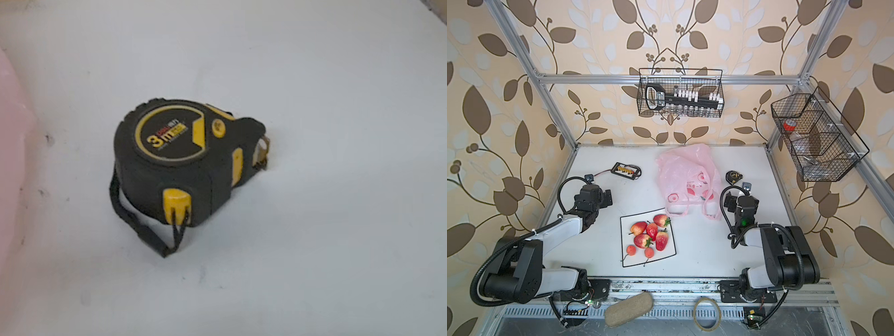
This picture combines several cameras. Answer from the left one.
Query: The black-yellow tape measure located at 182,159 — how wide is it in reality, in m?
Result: 0.073
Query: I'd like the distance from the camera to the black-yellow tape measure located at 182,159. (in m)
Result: 0.206
